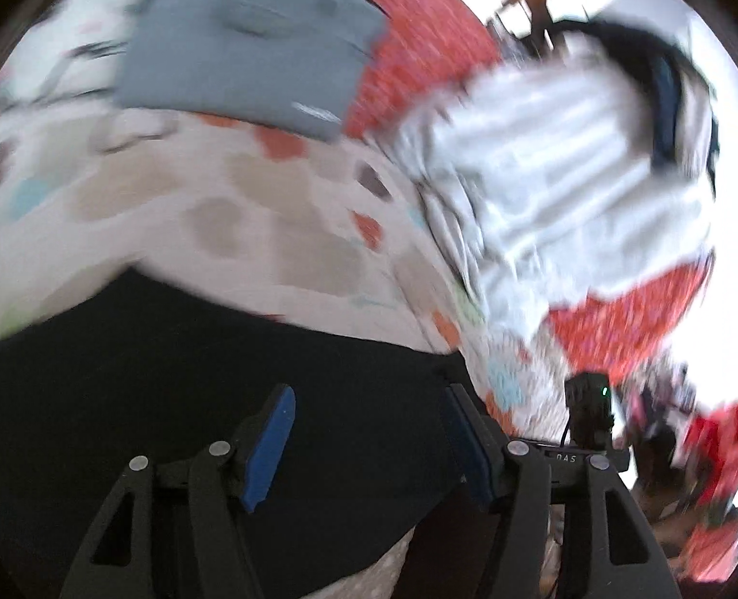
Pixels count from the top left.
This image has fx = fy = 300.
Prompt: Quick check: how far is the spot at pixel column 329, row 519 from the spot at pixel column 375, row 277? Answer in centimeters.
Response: ~26.0 cm

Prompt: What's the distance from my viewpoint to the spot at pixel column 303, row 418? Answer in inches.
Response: The spot at pixel column 303, row 418 sits about 7.5 in away.

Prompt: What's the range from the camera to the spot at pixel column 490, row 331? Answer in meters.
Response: I'd say 0.449 m.

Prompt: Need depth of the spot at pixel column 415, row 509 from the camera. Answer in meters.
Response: The camera is 0.196 m from the spot at pixel column 415, row 509.

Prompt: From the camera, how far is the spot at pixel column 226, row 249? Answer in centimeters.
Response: Its depth is about 23.1 cm.

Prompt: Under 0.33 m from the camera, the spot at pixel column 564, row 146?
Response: No.

